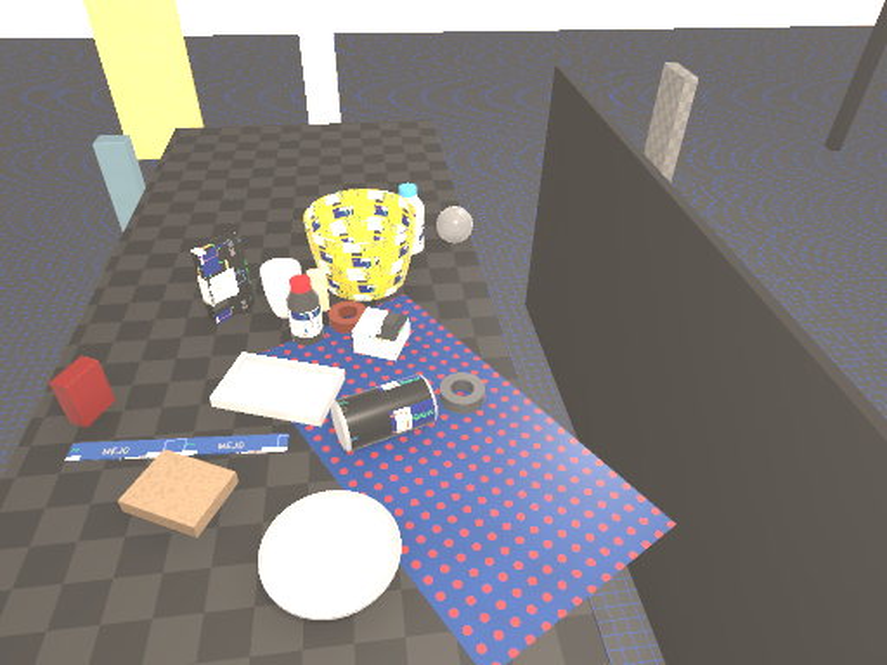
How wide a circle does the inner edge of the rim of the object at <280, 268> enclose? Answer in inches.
2.3

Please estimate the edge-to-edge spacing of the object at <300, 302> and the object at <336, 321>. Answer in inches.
0.6

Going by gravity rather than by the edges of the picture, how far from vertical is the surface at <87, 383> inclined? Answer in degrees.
1

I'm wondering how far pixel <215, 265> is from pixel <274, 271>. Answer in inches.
3.7

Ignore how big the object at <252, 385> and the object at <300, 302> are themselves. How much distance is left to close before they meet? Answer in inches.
2.1

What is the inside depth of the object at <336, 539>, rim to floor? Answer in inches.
0.6

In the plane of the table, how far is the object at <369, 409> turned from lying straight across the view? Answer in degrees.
26

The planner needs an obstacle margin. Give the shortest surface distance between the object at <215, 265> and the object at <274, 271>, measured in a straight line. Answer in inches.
1.1

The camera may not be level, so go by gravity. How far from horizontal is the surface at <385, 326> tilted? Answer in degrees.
0

